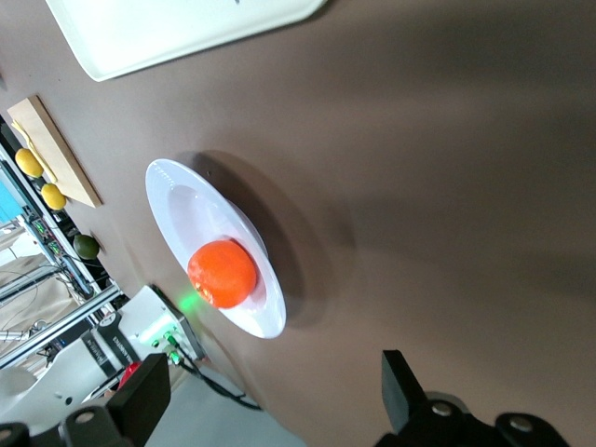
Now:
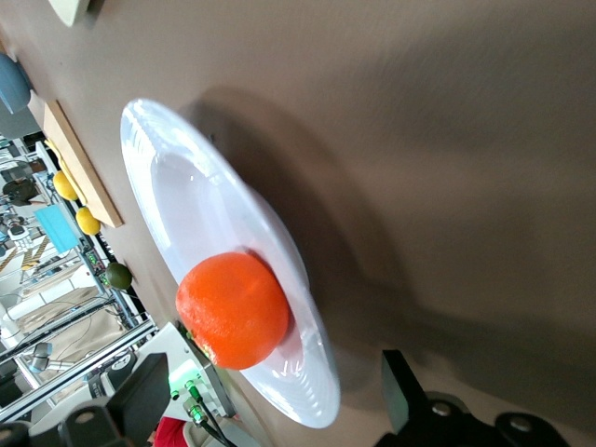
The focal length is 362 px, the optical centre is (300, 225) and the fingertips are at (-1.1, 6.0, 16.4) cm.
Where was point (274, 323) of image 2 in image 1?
[248, 281]
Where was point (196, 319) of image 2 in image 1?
[204, 280]
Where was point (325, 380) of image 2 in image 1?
[278, 307]
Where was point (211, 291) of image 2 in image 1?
[213, 264]
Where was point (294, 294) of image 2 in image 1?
[263, 266]
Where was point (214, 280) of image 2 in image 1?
[213, 257]
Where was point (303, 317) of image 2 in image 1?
[267, 275]
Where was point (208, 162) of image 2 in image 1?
[207, 192]
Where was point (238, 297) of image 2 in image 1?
[228, 267]
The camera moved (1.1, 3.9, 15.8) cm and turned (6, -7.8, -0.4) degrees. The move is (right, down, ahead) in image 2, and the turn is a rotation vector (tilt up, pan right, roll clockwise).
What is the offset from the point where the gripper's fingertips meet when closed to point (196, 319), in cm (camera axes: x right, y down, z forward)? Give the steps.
Same point in image 1: (204, 280)
Lens distortion: small
With the camera's turn undone = (204, 280) rotated by (-6, 7.8, 0.4) degrees = (253, 317)
Parallax in x = 253 - 196 = 57 px
Pixels from centre = 253 - 300 = -47 px
Depth = (focal length * move right - pixels from centre * move ahead) / parallax = (362 * 1.1 - (-47) * 15.8) / 57 = (398.2 - (-742.6)) / 57 = 1140.8 / 57 = 20.0 cm
Right of the camera = (x - centre x) * depth / focal length = (196 - 300) * 20.0 / 362 = -5.7 cm
Down from the camera = (y - centre y) * depth / focal length = (319 - 225) * 20.0 / 362 = 5.2 cm
From the fingertips = (right, down, depth) - fingertips = (-5.7, 5.2, 20.0) - (-1.1, 6.0, 16.4) = (-4.6, -0.8, 3.6) cm
If I closed now, would that point be between the fingertips? no
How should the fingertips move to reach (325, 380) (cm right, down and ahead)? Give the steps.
Same point in image 1: (278, 307)
Lens distortion: small
With the camera's turn undone = (278, 307) rotated by (-6, 7.8, 0.4) degrees = (327, 348)
Parallax in y = 348 - 380 = -32 px
Pixels from centre = 348 - 225 = 123 px
Depth = (focal length * move down - pixels from centre * move ahead) / parallax = (362 * 3.9 - 123 * 15.8) / (-32) = (1411.8 - 1943.4) / (-32) = -531.6 / (-32) = 16.6 cm
Right of the camera = (x - centre x) * depth / focal length = (325 - 300) * 16.6 / 362 = 1.1 cm
Down from the camera = (y - centre y) * depth / focal length = (380 - 225) * 16.6 / 362 = 7.1 cm
From the fingertips = (right, down, depth) - fingertips = (1.1, 7.1, 16.6) - (-1.1, 6.0, 16.4) = (2.2, 1.1, 0.2) cm
If I closed now, would that point be between the fingertips? maybe
